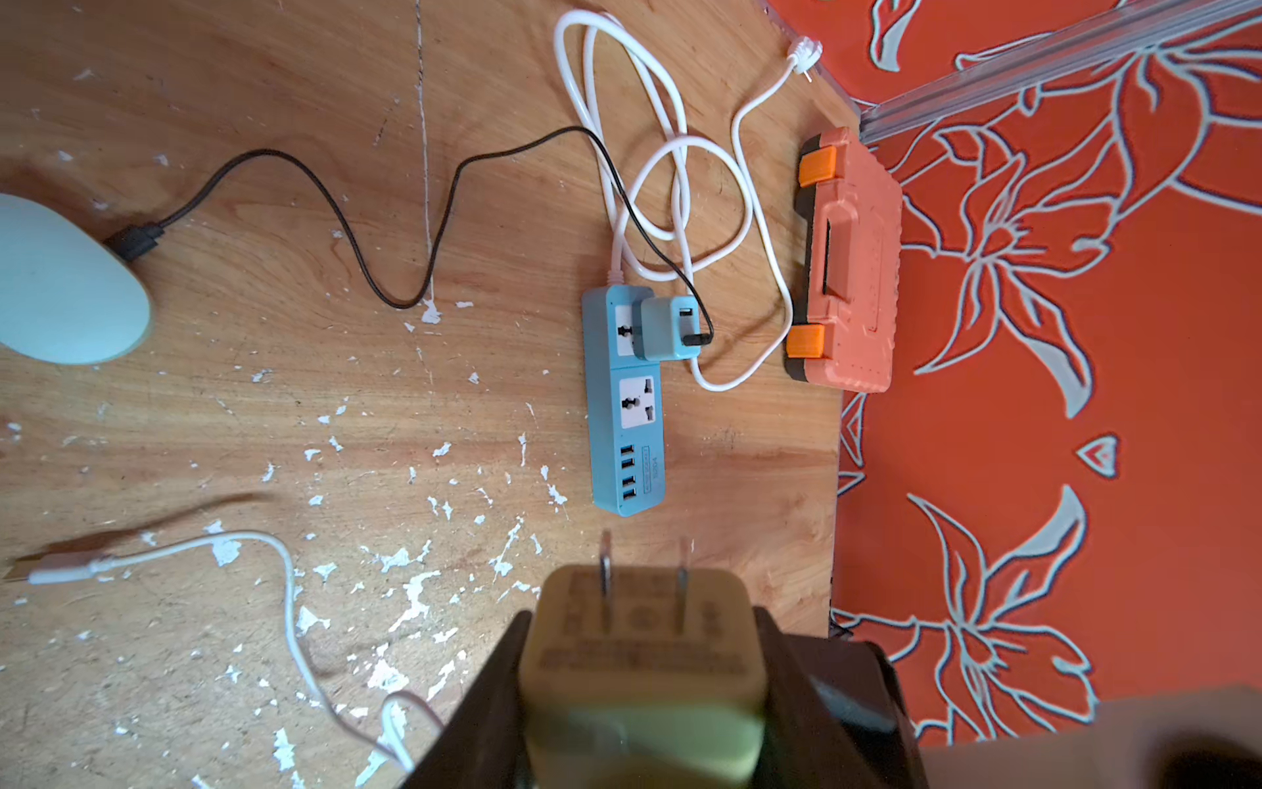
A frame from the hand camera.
In this shot, the vertical image direction of the blue power strip with respect to the yellow charger plug is up.
the depth move for the blue power strip to reach the yellow charger plug, relative to the camera, is closer
